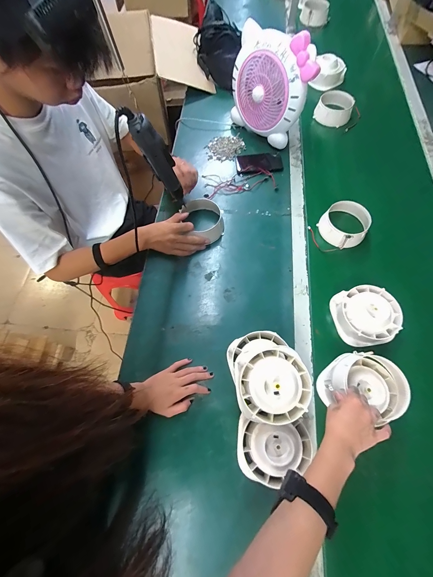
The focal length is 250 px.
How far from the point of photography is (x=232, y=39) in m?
0.945

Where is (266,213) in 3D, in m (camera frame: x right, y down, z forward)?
(0.150, -0.225, 0.737)

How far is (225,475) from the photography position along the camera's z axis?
488mm

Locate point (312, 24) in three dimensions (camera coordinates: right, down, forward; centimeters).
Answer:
(46.1, -126.8, 118.6)

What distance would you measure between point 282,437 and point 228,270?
1.318ft

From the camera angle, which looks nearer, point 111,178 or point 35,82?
point 35,82

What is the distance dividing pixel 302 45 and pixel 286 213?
406 millimetres

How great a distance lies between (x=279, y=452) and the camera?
46.1 cm

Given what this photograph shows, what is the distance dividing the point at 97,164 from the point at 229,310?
599 mm

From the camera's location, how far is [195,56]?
3.489ft

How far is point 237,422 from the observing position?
518 millimetres

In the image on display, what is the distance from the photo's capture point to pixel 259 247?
0.688 m

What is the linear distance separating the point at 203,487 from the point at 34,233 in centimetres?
66.5

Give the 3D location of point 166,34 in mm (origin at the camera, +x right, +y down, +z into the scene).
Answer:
(-220, -1109, 1079)

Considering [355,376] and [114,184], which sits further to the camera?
[114,184]

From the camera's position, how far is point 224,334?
597 millimetres

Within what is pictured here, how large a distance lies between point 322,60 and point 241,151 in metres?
0.551

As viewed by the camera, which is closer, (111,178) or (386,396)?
(386,396)

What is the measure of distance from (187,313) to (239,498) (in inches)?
15.33

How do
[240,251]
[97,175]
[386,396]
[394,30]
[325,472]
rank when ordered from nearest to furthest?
[325,472]
[386,396]
[240,251]
[97,175]
[394,30]

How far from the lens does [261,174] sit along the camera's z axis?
2.617ft

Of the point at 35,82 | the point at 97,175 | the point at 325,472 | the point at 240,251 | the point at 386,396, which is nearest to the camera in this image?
the point at 325,472

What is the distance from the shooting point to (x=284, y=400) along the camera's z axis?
0.442 meters
